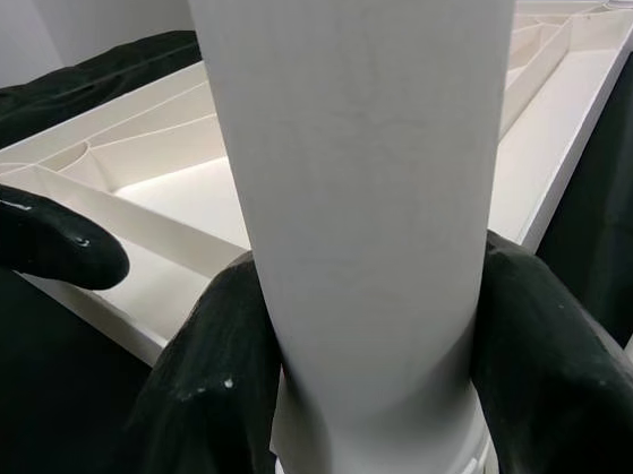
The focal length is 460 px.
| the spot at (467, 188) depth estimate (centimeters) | 5.5 |
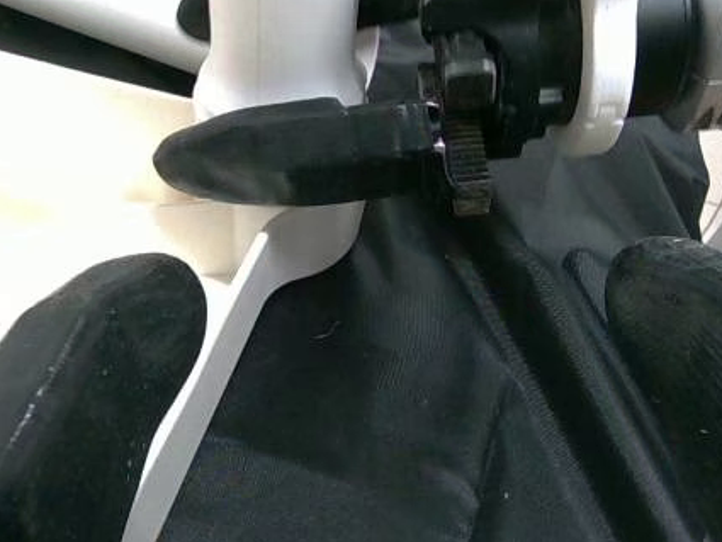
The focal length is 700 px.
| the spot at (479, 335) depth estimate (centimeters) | 23.0 |
